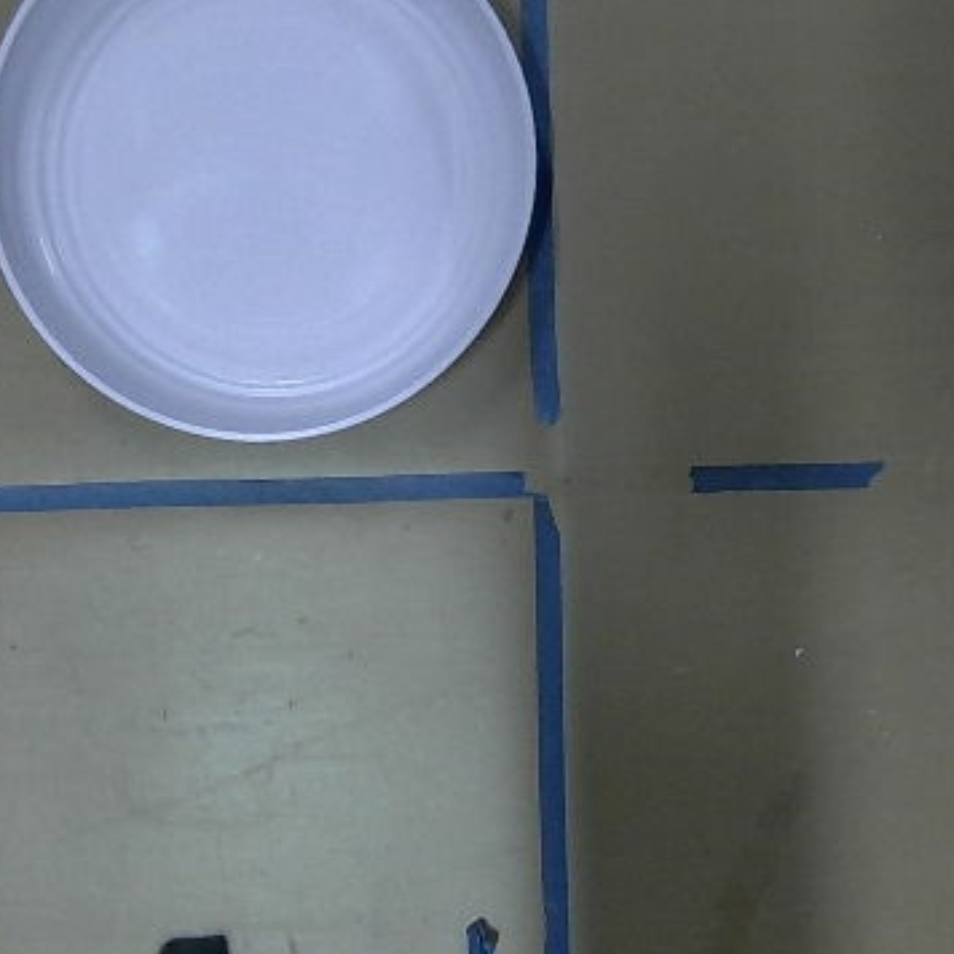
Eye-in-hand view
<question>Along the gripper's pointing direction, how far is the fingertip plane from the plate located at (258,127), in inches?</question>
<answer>Still 12.8 in.</answer>
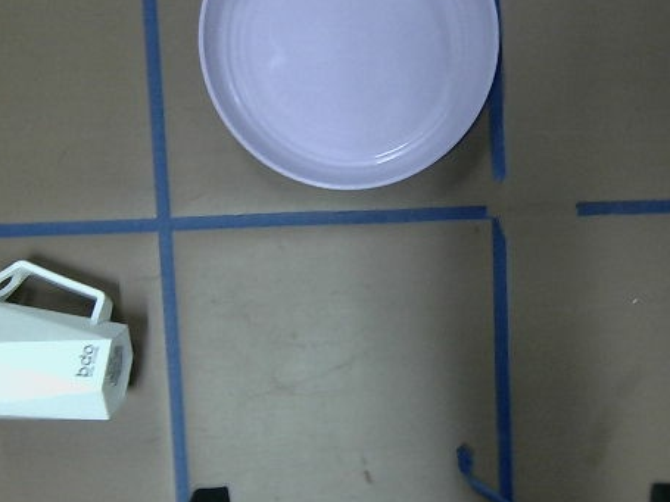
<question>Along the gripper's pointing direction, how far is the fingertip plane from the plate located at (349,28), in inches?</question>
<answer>Still 13.2 in.</answer>
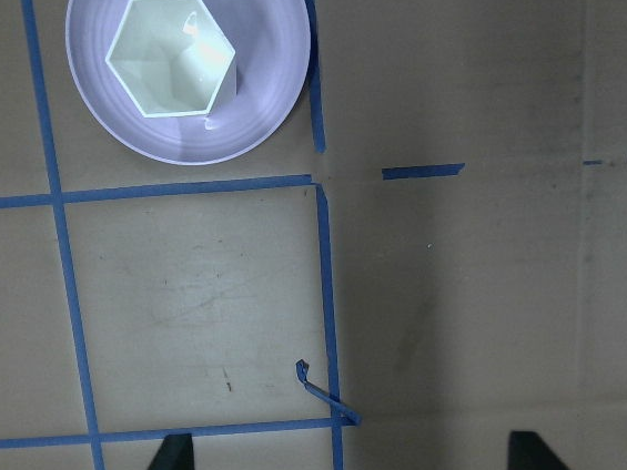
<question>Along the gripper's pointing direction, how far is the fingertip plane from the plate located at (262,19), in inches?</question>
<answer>Still 11.8 in.</answer>
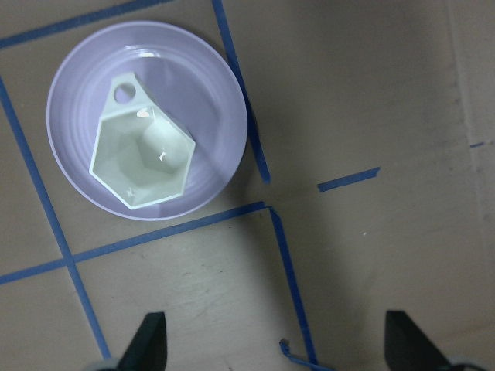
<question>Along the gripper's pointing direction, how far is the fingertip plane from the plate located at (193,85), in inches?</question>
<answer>Still 9.2 in.</answer>
